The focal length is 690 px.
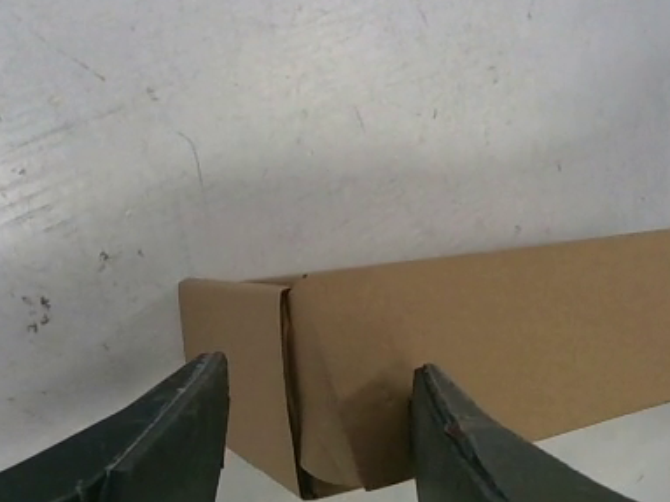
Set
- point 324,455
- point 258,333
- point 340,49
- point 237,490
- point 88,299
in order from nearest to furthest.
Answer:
point 324,455 → point 258,333 → point 88,299 → point 237,490 → point 340,49

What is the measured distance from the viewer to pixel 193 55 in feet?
0.80

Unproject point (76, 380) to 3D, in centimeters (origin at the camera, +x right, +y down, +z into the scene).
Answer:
(-8.4, 4.2, 22.2)

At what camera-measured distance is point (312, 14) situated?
264 millimetres

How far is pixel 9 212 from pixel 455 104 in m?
0.18

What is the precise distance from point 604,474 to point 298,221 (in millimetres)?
204

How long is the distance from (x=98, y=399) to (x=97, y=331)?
0.02 m

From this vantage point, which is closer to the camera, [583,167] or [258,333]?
[258,333]

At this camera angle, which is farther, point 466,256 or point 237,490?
point 237,490

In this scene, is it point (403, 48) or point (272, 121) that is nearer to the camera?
point (272, 121)

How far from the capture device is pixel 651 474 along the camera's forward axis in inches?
13.66

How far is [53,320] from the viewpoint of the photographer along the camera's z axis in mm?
219

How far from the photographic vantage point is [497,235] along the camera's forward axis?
303 mm

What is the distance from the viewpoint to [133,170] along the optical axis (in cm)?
23.2

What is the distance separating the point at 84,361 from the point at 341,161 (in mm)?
119

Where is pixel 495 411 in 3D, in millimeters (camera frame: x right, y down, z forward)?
(41, 41, 174)

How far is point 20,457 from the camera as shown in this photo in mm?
213

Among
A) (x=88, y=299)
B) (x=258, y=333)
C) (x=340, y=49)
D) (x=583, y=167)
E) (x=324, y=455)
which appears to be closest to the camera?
(x=324, y=455)

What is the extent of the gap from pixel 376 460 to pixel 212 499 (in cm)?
4.1

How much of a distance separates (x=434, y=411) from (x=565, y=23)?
0.27 metres

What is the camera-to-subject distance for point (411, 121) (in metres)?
0.28

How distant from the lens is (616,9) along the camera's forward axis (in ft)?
1.11

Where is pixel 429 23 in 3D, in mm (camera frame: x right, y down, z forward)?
(39, -93, 288)
